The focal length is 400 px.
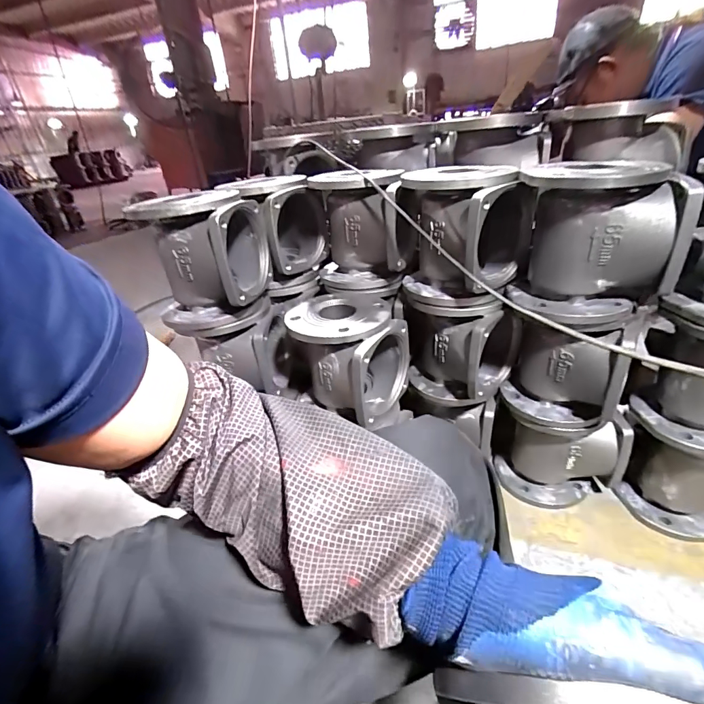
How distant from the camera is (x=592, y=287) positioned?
0.573 meters

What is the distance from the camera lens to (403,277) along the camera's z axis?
2.518 ft

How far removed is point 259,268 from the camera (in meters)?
0.723

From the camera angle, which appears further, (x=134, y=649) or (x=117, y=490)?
(x=117, y=490)

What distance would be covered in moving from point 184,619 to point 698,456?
750 mm

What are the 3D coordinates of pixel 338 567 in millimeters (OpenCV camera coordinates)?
(-7, 120, 224)

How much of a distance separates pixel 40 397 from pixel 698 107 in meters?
1.187

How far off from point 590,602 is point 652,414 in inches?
23.40

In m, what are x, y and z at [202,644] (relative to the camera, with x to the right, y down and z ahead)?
(-0.097, 0.189, 0.260)

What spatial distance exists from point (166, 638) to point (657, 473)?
0.793 m

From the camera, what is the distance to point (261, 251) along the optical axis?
2.375 ft

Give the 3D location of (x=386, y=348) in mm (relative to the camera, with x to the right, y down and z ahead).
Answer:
(64, -7, 738)

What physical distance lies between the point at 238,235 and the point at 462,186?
1.273ft

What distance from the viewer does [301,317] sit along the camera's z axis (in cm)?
67.8

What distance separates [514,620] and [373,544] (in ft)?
0.246

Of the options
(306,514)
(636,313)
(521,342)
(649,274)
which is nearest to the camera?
(306,514)

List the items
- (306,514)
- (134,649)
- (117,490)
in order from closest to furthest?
1. (306,514)
2. (134,649)
3. (117,490)

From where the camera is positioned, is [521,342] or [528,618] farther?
[521,342]

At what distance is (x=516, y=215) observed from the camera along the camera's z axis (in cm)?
59.0

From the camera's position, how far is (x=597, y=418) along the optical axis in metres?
0.658

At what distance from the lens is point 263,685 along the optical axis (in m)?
0.263

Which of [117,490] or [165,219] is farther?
[117,490]

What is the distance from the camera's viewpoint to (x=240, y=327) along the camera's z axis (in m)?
0.693
